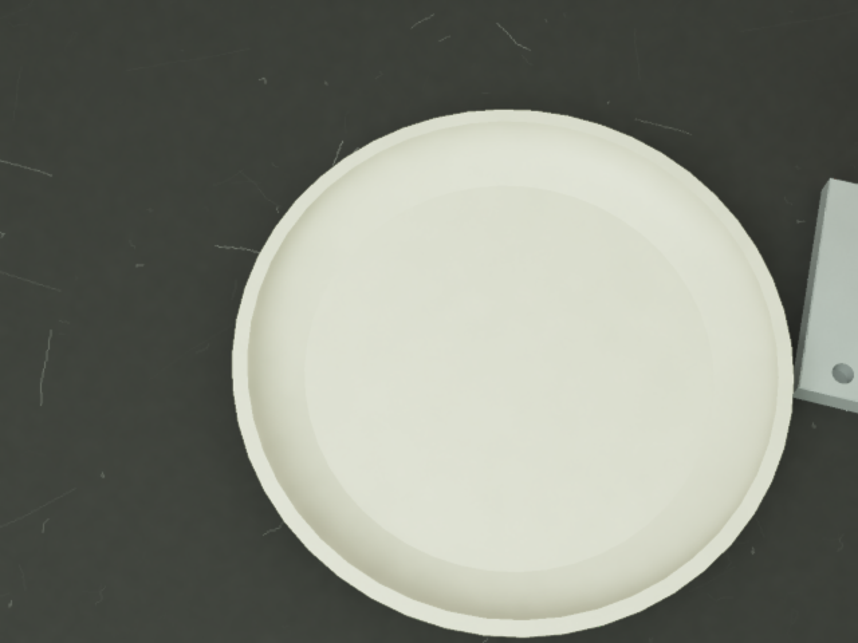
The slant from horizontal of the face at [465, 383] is 0°.
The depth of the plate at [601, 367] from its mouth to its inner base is 0.7 inches.
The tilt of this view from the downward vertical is 22°.
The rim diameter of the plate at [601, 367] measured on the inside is 7.0 inches.
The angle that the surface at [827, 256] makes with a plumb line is 90°.
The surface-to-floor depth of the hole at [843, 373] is 0.3 inches.
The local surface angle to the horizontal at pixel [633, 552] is 24°.
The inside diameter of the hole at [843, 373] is 0.3 inches.
